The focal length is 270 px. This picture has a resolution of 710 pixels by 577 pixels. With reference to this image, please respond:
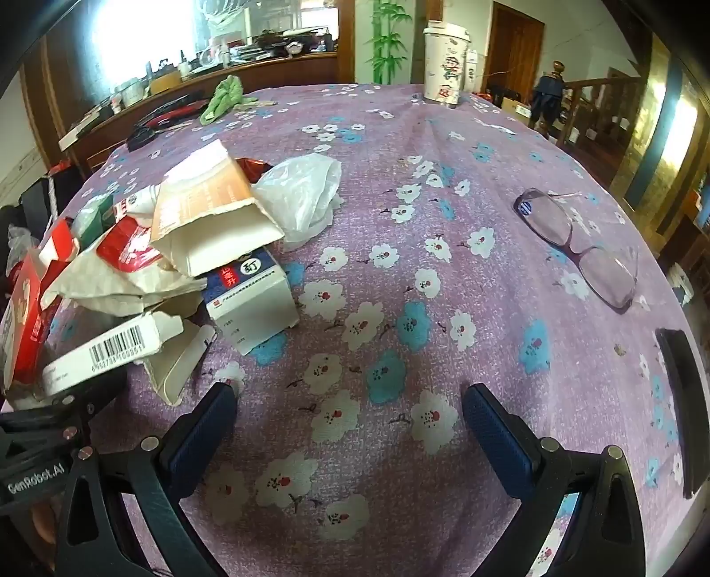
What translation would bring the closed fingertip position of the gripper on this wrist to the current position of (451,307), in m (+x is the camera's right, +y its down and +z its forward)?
(0.050, -0.036, 0.001)

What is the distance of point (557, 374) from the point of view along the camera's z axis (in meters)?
0.11

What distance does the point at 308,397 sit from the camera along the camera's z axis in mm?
107

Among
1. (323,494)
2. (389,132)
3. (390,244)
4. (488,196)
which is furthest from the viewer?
(389,132)

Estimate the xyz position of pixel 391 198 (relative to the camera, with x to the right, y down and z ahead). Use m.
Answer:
(0.030, -0.078, 0.186)

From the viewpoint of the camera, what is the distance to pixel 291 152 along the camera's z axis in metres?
0.24

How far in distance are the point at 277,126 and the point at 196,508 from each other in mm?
397

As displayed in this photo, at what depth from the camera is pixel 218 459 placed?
90 mm

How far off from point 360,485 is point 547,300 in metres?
0.14

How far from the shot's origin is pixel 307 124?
0.979 ft

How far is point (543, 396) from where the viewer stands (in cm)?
10.0

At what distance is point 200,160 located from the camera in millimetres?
116

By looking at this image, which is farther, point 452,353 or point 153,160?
point 153,160

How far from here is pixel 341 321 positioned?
127mm

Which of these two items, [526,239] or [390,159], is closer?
[526,239]

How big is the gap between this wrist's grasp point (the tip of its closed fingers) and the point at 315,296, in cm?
4.6

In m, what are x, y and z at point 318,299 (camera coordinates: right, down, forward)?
(-0.016, -0.003, 0.136)

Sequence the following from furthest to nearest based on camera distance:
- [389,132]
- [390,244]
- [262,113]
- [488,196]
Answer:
[262,113] → [389,132] → [488,196] → [390,244]

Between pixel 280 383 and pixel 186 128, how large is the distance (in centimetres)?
51.8

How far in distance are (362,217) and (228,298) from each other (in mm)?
111

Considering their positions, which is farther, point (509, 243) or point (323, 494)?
point (509, 243)

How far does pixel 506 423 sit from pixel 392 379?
2.01 inches

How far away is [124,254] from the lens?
9.5 cm

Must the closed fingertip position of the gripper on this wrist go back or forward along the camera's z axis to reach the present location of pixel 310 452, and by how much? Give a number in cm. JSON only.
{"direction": "back", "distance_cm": 3.6}

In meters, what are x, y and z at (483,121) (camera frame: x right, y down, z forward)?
(0.222, -0.306, 0.334)

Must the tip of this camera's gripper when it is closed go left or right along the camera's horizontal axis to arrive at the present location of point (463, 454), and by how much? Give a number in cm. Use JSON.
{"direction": "right", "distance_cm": 4.4}
